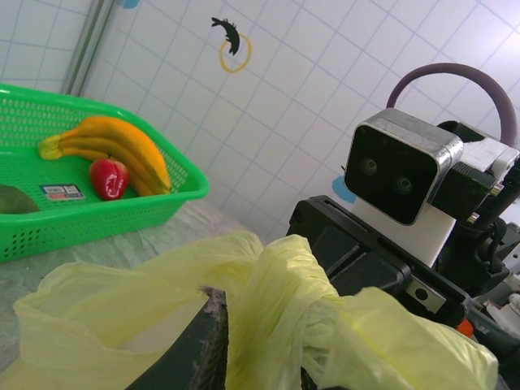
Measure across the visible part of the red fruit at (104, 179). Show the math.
Actual size ≈ 5.5 cm
Edge pixels: (90, 179), (127, 179)
Size in pixels = 127 − 90 = 37 px
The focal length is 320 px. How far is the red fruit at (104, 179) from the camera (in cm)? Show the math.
Distance = focal length × actual size / size in pixels = 320 × 5.5 / 37 = 47.6 cm
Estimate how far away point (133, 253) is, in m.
0.457
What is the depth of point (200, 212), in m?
0.656
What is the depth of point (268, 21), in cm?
64.9
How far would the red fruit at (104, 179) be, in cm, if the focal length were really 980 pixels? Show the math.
Distance = focal length × actual size / size in pixels = 980 × 5.5 / 37 = 145.7 cm
